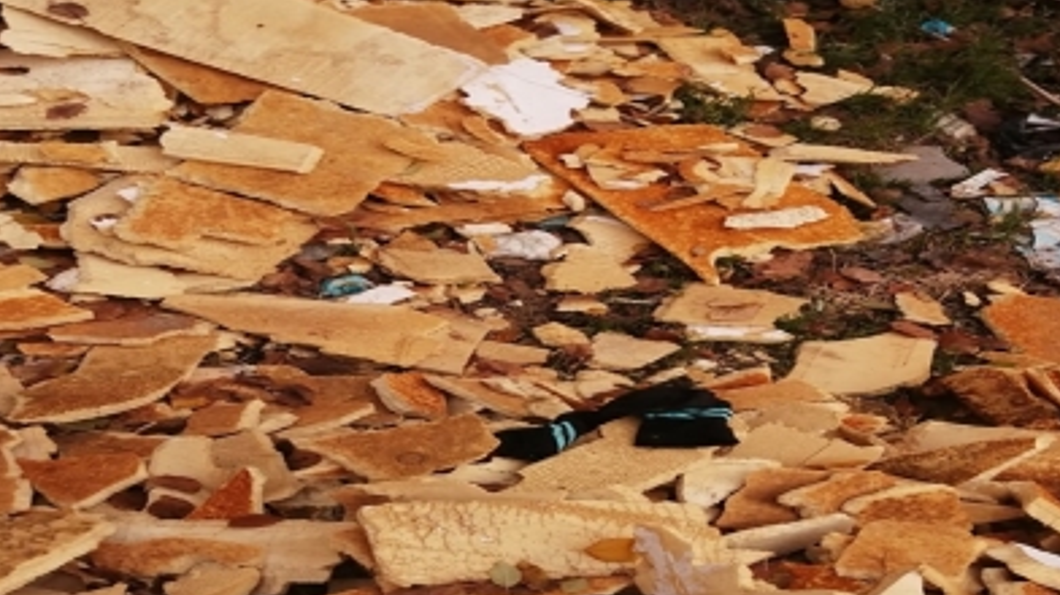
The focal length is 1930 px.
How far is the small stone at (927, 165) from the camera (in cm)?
613.7
